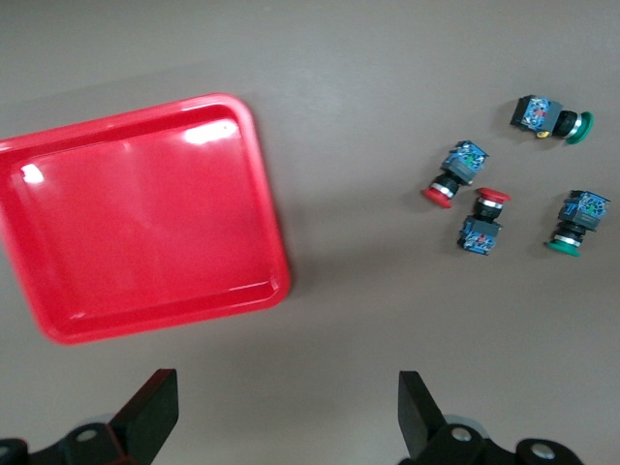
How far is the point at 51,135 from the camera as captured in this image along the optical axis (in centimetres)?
42.4

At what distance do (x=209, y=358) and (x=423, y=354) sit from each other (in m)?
0.30

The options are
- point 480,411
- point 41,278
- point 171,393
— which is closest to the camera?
point 171,393

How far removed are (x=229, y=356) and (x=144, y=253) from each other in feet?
0.59

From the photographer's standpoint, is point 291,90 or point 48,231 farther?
point 48,231

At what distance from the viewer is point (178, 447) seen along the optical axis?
0.56 m

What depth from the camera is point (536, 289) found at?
0.50m

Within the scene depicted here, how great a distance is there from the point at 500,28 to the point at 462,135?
0.405ft

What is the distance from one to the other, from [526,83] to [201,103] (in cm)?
38.1

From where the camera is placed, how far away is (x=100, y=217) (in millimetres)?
476

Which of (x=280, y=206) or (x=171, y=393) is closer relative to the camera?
(x=171, y=393)

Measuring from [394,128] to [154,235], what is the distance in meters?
0.33

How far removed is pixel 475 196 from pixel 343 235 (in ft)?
0.57

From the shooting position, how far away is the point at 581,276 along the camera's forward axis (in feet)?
1.64

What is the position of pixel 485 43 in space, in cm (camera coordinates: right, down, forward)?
(20.0, -22.5, 43.2)

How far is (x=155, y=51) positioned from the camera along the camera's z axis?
16.99 inches

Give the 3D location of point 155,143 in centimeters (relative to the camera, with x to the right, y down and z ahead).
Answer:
(-19.2, -11.3, 45.5)

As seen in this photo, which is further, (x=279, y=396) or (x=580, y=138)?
(x=279, y=396)

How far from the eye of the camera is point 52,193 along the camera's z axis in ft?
1.54

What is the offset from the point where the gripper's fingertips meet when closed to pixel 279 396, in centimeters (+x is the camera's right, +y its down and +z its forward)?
(-3.8, 16.8, 37.5)

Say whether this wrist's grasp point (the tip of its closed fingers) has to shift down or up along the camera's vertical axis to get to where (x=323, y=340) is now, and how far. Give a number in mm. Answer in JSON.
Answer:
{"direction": "down", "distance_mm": 81}

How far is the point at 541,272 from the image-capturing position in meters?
0.50

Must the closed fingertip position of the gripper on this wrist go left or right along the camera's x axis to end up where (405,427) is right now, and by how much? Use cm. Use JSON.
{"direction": "right", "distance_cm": 4.5}

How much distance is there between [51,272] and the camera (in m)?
0.49

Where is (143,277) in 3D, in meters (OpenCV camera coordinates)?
(-0.224, 0.054, 0.496)

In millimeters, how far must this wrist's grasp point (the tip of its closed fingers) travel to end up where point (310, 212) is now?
326

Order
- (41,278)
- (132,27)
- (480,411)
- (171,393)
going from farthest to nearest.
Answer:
(480,411), (41,278), (132,27), (171,393)
